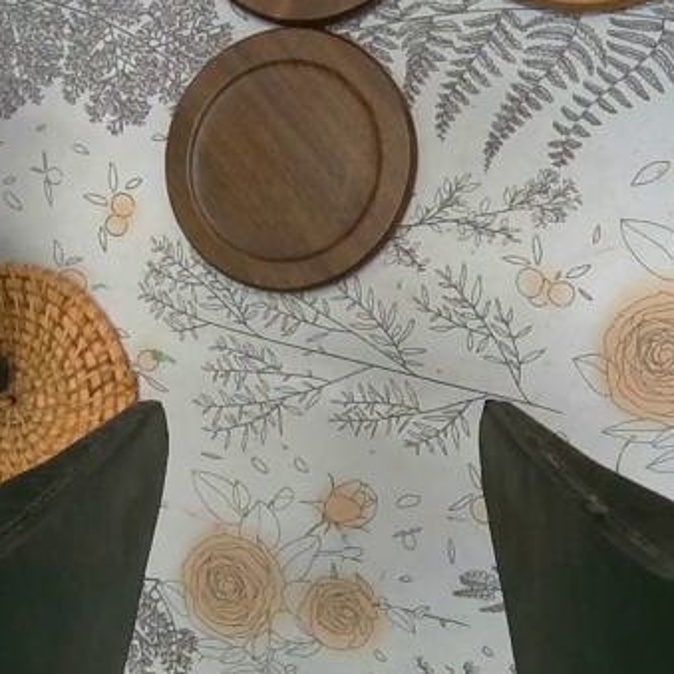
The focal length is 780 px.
### The dark brown coaster at (291, 158) — depth? I need it in inches. No need to be exact. Don't use digits.
eleven inches

### How wide does the dark brown coaster at (291, 158) measure? I need it in inches. No need to be exact. Don't use digits.
three inches

